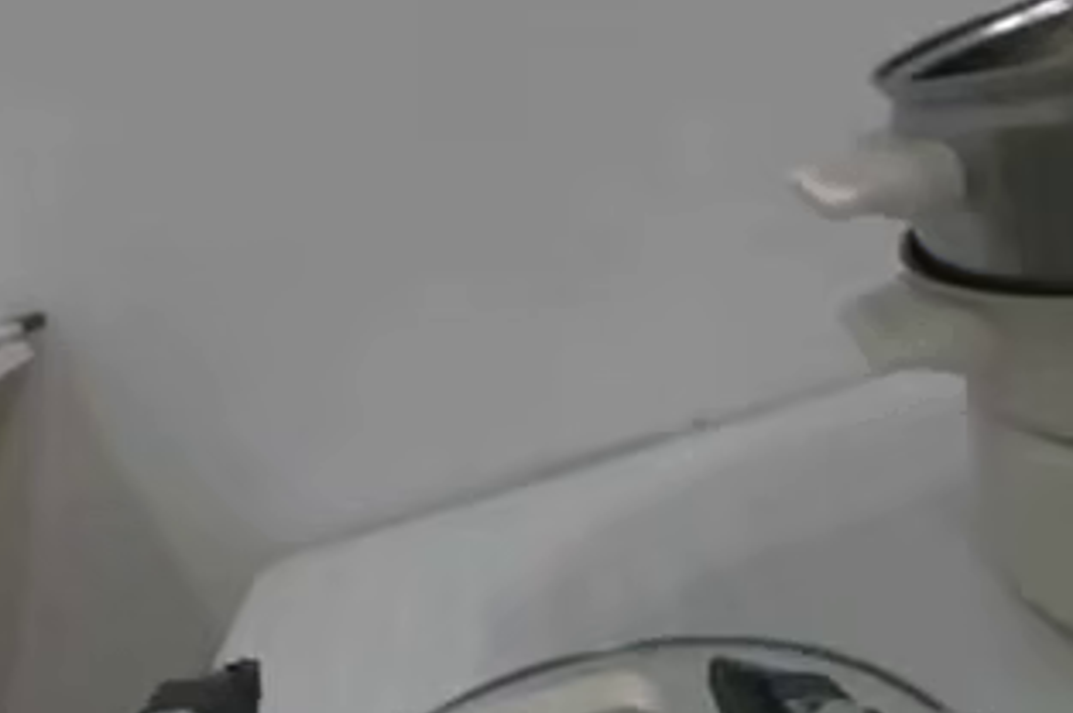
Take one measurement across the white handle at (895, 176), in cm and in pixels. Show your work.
Physical size ≈ 6.1 cm
Edge pixels: (793, 176), (961, 176)
Size in pixels = 961 - 793 = 168 px
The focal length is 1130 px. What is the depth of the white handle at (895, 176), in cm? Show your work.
Depth = focal length · physical size / size in pixels = 1130 · 6.1 / 168 = 41.0 cm
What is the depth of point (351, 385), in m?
0.770
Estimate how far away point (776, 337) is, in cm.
74.2
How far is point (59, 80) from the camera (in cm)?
72.4
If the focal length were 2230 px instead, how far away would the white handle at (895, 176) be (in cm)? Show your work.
Depth = focal length · physical size / size in pixels = 2230 · 6.1 / 168 = 81.0 cm
